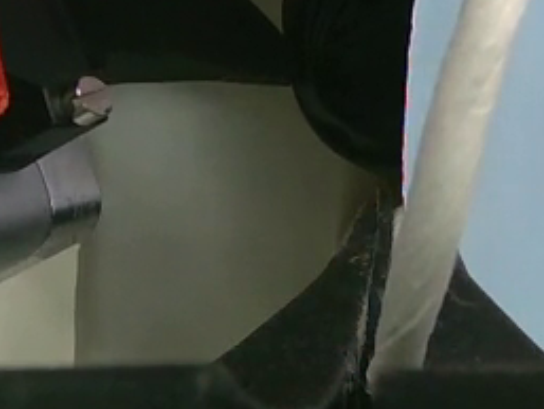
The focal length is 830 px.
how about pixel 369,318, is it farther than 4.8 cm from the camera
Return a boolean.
True
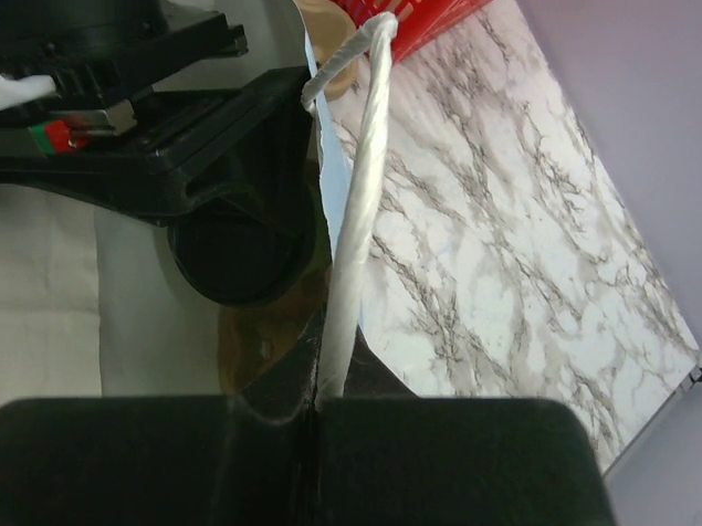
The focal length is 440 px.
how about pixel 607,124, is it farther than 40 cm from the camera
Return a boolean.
True
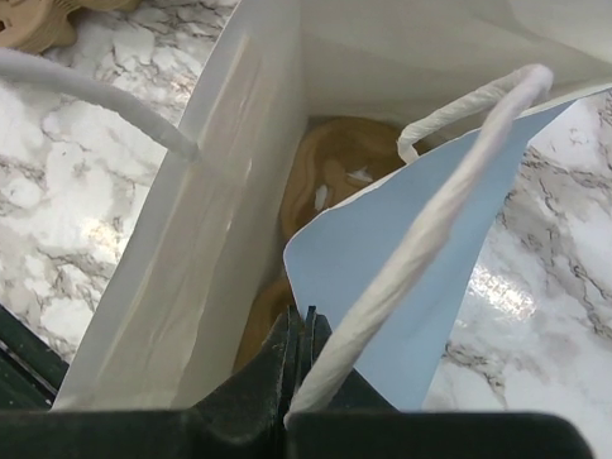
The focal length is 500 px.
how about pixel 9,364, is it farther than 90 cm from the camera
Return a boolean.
False
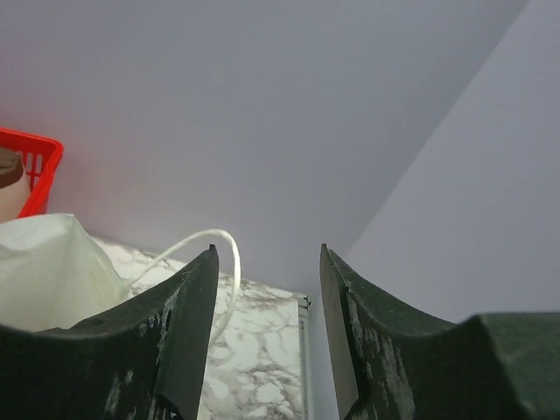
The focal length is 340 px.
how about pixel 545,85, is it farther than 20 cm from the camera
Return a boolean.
True
